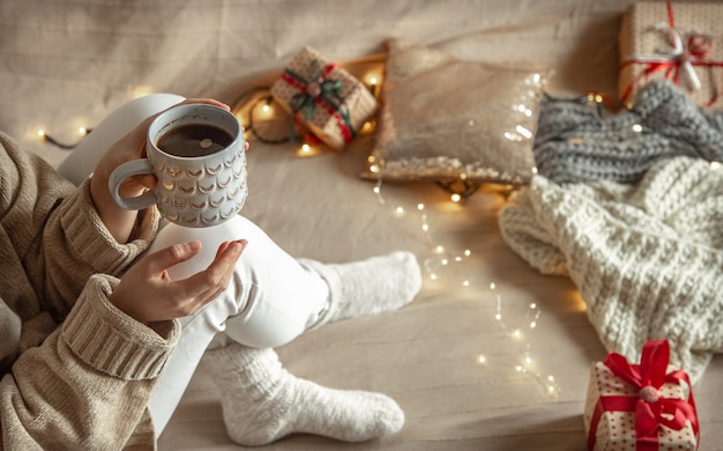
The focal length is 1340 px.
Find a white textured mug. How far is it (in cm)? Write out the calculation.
Position in the image: (191, 167)
Opposite edges: (126, 208), (240, 126)
Span in the image = sqrt((240 - 126)**2 + (208 - 126)**2) = 140 px
Physical span ~ 14.8 cm
Depth = focal length * physical span / span in the image = 1340 * 14.8 / 140 = 141.7 cm
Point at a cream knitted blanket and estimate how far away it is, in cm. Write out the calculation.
Position in the image: (633, 254)
Opposite edges: (527, 187), (721, 310)
Span in the image = sqrt((721 - 527)**2 + (310 - 187)**2) = 230 px
Physical span ~ 32.5 cm
Depth = focal length * physical span / span in the image = 1340 * 32.5 / 230 = 189.3 cm
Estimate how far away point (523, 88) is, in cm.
205.4
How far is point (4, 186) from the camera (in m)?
1.563
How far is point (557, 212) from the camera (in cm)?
191.7
